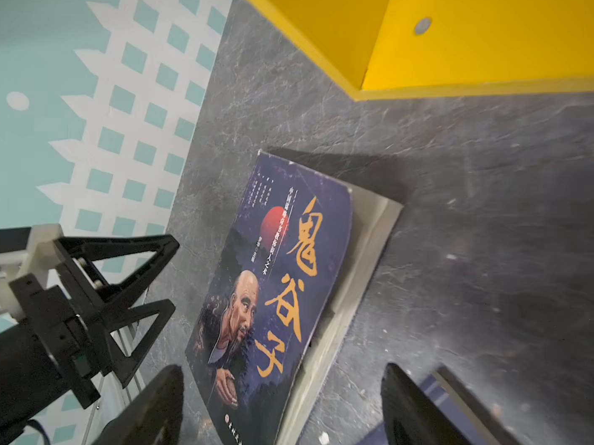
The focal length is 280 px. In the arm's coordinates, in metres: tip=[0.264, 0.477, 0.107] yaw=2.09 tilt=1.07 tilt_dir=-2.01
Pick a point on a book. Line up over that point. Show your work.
Book: pixel (309, 230)
Where the gripper would land: (400, 362)
Gap right in the image: about -0.037 m
Gap up in the image: about 0.074 m
Image right, in the arm's axes = (cos(yaw), sin(yaw)) = (cos(2.09), sin(2.09)) = (-0.496, 0.868)
Image up, in the arm's axes = (-sin(yaw), cos(yaw)) = (-0.868, -0.496)
Move = gap right * image right + gap up * image up = -0.037 * (-0.496, 0.868) + 0.074 * (-0.868, -0.496) = (-0.046, -0.069) m
Goal = tip + move = (0.264, 0.477) + (-0.046, -0.069) = (0.218, 0.408) m
Distance to move = sqrt((-0.046)^2 + (-0.069)^2) = 0.083 m
Lined up before the move (within 0.02 m)? 0.083 >= 0.02, so no
